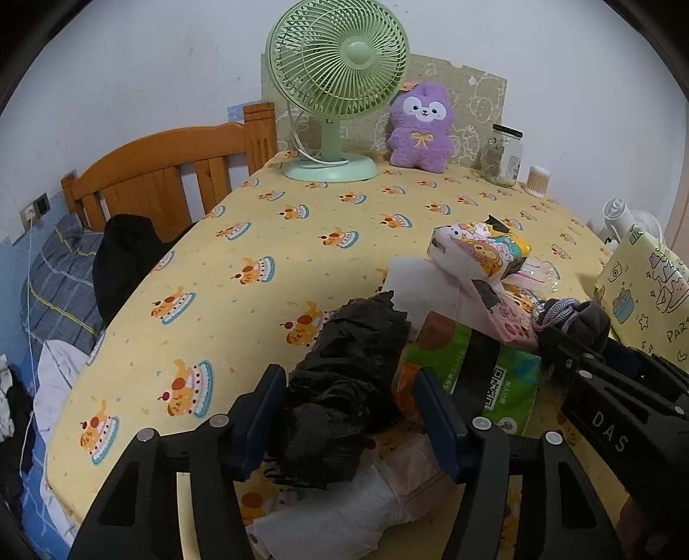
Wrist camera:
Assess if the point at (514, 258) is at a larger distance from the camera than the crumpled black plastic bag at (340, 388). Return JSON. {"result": true}
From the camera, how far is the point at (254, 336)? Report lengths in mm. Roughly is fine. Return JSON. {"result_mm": 161}
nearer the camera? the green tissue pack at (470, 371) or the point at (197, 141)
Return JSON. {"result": "green tissue pack at (470, 371)"}
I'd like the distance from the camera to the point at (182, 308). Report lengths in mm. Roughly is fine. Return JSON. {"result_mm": 175}
